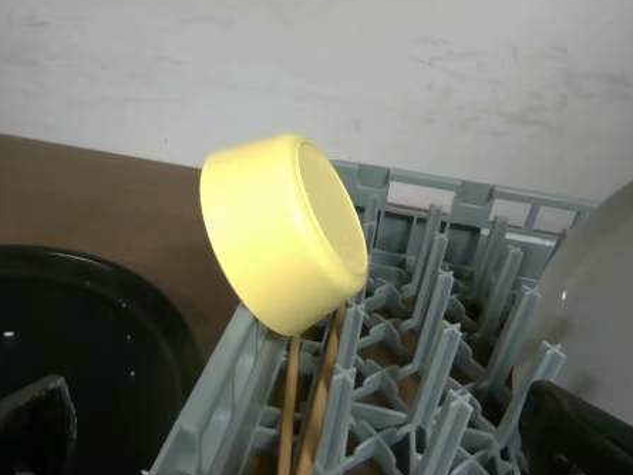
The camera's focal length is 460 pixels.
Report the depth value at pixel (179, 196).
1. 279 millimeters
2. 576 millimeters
2
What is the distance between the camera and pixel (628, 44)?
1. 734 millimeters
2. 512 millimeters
2
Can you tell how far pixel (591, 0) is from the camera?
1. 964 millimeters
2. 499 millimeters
2
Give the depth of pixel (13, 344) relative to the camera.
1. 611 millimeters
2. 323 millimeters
2
